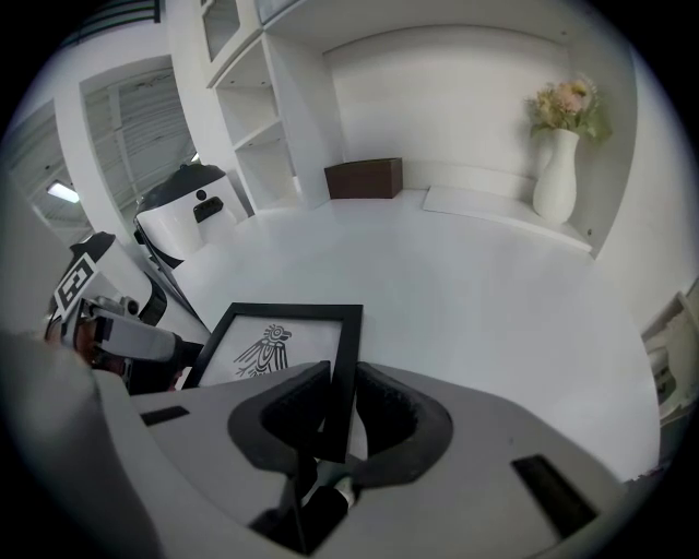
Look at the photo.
The camera depth at the surface at column 457, row 238 is 22.6 cm.
The camera sees the surface at column 269, row 353 at a depth of 13.1 cm.
The surface at column 303, row 140 sits 33.6 cm from the camera.
Between the surface at column 269, row 294 and the surface at column 255, row 240, the nearer to the camera turns out to be the surface at column 269, row 294.
The surface at column 269, row 294 and the surface at column 255, row 240 are 22.1 cm apart.
The surface at column 272, row 391 sits 6.4 cm from the camera.
Relative to the camera, the surface at column 345, row 351 sits at a depth of 12.2 cm.
